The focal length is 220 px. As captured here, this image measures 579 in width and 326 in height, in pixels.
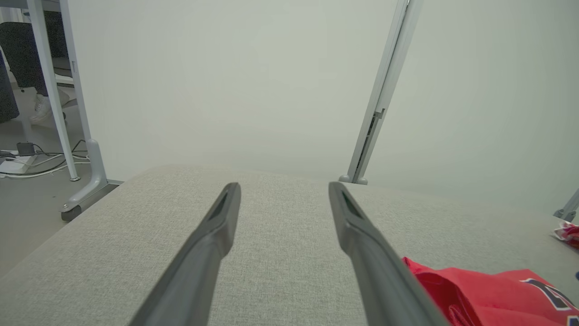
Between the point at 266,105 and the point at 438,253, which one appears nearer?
the point at 438,253

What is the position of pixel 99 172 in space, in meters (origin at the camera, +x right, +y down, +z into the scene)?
(-0.768, 0.005, 0.858)

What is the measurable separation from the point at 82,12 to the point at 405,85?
1.02 metres

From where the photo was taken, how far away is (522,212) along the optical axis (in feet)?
1.71

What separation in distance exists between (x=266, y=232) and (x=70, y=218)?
34.66 inches

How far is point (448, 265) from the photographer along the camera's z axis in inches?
11.55

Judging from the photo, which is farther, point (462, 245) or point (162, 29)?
point (162, 29)

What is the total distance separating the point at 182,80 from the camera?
2.321ft

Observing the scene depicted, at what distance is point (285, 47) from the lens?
0.67 m

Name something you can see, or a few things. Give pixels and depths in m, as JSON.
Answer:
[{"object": "garment", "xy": [488, 294], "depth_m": 0.224}]

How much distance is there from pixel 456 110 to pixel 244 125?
73.7 cm

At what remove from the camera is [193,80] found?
2.326 ft

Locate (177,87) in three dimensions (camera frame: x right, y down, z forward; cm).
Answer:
(-37.3, -27.6, 71.7)

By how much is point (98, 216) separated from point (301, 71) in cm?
63.2

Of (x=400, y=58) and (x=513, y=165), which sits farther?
(x=513, y=165)

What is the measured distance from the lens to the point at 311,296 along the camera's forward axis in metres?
0.23

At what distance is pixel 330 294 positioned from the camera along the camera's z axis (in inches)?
9.09

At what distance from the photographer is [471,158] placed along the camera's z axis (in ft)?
2.71
